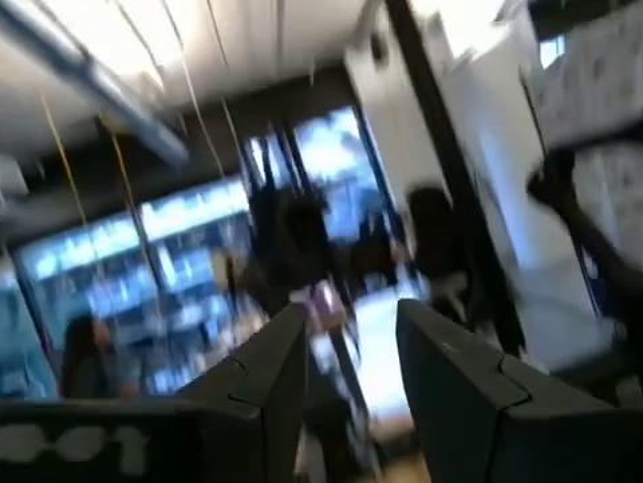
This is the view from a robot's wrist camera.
Looking at this photo, is the surface at (397,106) or the surface at (102,48) farther from where the picture was taken?
=> The surface at (397,106) is the farther one.
The surface at (397,106) to the surface at (276,223), how far in cm?
=> Around 360 cm, point to point.
Work out how far the surface at (389,172) is from the camera's viewpoint. Measure in cm.
=> It's about 382 cm away.
How far apart are the surface at (215,118) and the surface at (186,161) in real space, point to point in cm?
=> The distance is about 47 cm.
